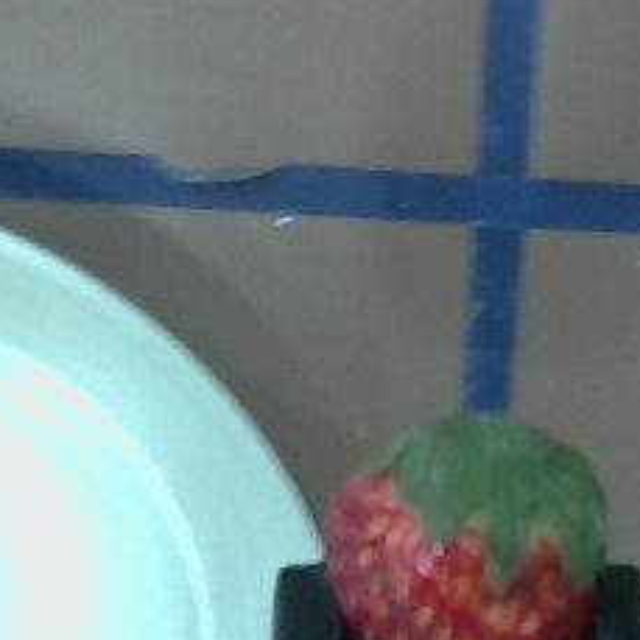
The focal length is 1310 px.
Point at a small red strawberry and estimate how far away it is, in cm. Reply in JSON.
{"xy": [468, 537], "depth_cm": 14.2}
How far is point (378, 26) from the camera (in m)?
0.233
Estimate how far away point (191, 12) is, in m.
0.233
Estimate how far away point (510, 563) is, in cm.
14.1
